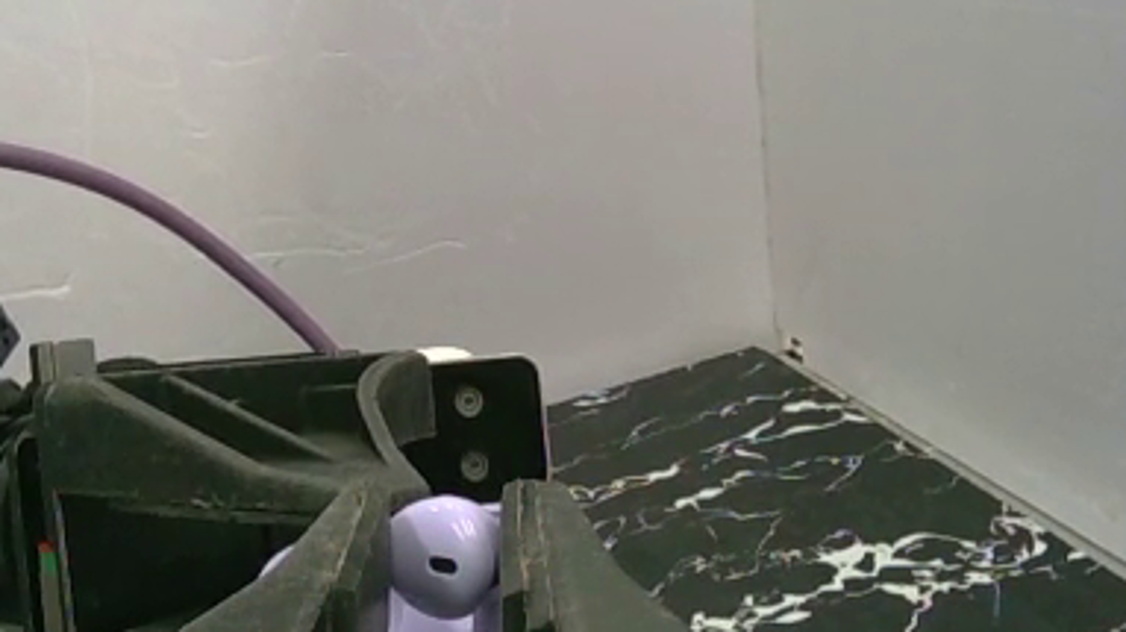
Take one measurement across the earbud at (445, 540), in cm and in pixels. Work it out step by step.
Real size ≈ 1.5 cm
Edge pixels: (445, 498), (445, 618)
Apparent size = 618 - 498 = 120 px
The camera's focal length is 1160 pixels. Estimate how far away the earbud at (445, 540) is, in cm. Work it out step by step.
Distance from the camera = focal length · real size / apparent size = 1160 · 1.5 / 120 = 14.5 cm
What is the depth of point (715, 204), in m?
0.779
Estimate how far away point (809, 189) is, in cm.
73.7
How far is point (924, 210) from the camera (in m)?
0.642
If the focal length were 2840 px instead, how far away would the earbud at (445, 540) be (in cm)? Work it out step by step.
Distance from the camera = focal length · real size / apparent size = 2840 · 1.5 / 120 = 35.5 cm
